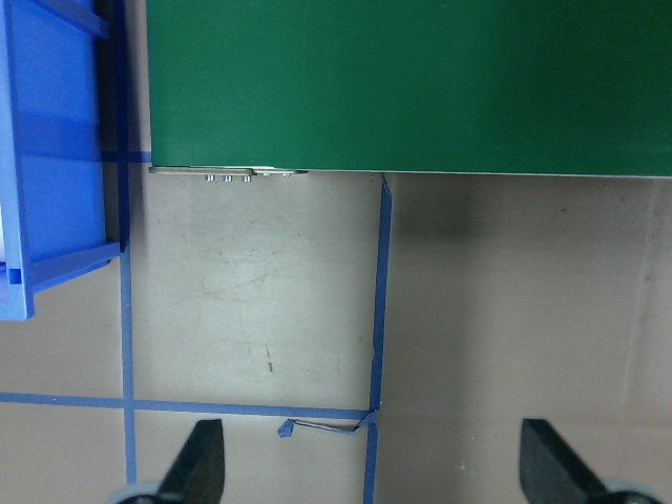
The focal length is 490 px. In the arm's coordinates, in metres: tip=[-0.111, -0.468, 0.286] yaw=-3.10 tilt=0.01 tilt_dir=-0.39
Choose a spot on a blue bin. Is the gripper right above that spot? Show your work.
Blue bin: pixel (53, 230)
Spot straight below the gripper: (358, 281)
Error right in the picture ~ -0.228 m
Error up in the picture ~ 0.057 m
Picture right, in the arm's axes = (cos(yaw), sin(yaw)) = (cos(-3.10), sin(-3.10)) = (-0.999, -0.042)
Picture up, in the arm's axes = (-sin(yaw), cos(yaw)) = (0.042, -0.999)
Move = error right * picture right + error up * picture up = -0.228 * (-0.999, -0.042) + 0.057 * (0.042, -0.999) = (0.230, -0.047) m
Goal = tip + move = (-0.111, -0.468) + (0.230, -0.047) = (0.119, -0.515) m
Length of the move = sqrt(0.230**2 + (-0.047)**2) = 0.235 m
Lined up (within 0.02 m)? 0.235 >= 0.02, so no
